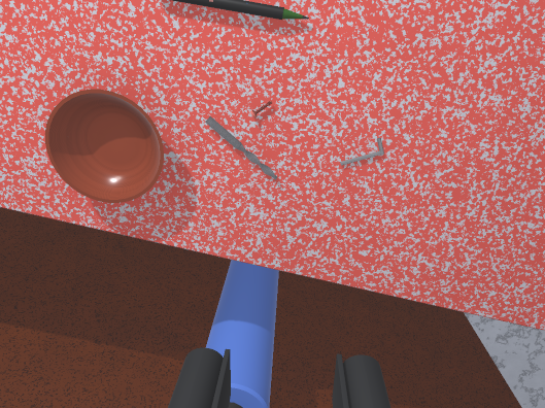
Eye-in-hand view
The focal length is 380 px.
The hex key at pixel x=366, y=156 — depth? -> 0.339 m.
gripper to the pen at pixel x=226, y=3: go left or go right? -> Left.
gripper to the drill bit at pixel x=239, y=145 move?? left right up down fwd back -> Left by 0.046 m, up by 0.020 m, forward by 0.224 m.
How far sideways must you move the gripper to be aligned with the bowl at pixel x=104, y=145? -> Left by 0.166 m.
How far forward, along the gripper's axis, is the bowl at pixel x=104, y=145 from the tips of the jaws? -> 0.226 m.
